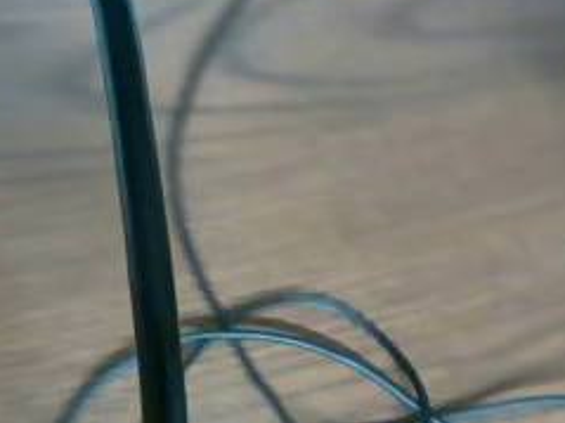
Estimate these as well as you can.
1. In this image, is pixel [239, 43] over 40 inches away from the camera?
no
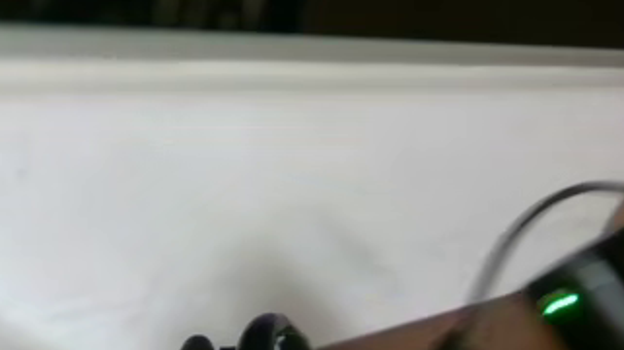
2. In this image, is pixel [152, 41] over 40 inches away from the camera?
no
